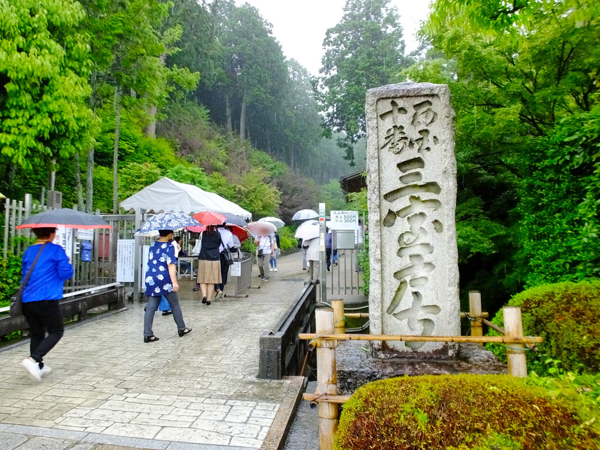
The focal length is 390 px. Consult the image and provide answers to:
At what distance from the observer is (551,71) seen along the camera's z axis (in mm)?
6363

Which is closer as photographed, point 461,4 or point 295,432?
point 295,432

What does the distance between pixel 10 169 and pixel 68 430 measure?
10.6 meters

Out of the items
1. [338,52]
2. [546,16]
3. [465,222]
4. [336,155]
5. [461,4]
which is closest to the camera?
[461,4]

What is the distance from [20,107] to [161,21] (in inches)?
218

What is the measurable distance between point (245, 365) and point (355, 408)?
3.27 m

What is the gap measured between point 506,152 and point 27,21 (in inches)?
369

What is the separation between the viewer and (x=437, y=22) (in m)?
5.11

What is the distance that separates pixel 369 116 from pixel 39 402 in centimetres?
452

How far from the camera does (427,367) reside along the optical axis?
3809 mm

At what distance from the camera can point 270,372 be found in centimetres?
458

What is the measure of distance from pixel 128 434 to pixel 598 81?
25.2 feet

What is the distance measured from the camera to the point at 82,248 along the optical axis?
831 cm

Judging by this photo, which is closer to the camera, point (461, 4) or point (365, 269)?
point (461, 4)

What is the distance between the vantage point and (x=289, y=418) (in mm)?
3600

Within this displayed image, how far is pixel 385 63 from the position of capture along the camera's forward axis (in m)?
30.3

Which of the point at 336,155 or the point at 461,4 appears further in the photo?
the point at 336,155

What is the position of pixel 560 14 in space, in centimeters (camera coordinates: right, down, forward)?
(358, -290, 536)

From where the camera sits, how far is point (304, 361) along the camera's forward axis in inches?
267

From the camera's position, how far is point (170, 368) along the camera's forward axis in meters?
4.89

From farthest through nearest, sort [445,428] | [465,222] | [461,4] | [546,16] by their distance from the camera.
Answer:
[465,222] → [546,16] → [461,4] → [445,428]

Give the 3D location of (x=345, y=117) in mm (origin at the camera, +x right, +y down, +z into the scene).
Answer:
(3690, -8760, 31859)

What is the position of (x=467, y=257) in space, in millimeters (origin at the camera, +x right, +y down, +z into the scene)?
(2836, 543, 6602)
